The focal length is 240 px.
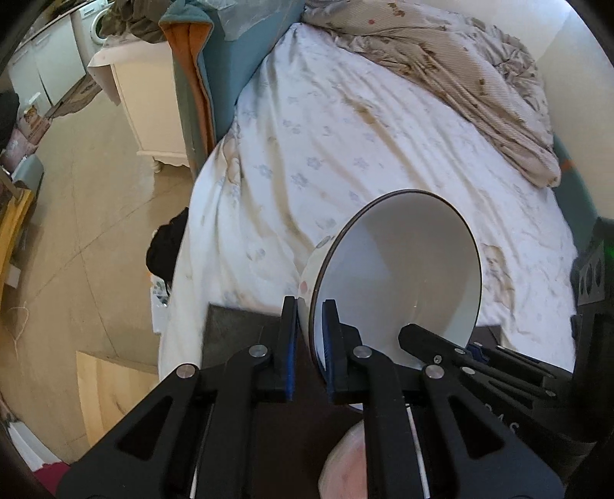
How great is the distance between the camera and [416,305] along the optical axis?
0.451ft

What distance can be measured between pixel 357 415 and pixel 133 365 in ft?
2.259

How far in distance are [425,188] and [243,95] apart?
373mm

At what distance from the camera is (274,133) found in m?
0.332

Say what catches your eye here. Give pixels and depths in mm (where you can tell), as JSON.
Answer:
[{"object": "bowl", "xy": [403, 269], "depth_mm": 134}, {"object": "tan floor", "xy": [76, 230]}]

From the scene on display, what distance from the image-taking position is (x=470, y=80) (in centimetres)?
54.9

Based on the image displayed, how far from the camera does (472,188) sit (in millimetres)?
419

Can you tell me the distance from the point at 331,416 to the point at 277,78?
0.561 meters

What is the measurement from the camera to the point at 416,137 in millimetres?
447

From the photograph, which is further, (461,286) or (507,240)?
(507,240)

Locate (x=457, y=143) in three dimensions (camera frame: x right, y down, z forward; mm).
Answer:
(397, -277, 496)

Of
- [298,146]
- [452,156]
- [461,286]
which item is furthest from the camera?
[452,156]

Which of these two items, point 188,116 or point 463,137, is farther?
point 463,137

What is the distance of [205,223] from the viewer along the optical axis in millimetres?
262

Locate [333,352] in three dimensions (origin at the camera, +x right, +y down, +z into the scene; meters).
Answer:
(0.009, 0.038, 0.078)

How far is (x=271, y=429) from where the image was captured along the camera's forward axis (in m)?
0.197

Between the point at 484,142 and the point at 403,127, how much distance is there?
41.6cm

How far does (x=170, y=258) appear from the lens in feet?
1.390
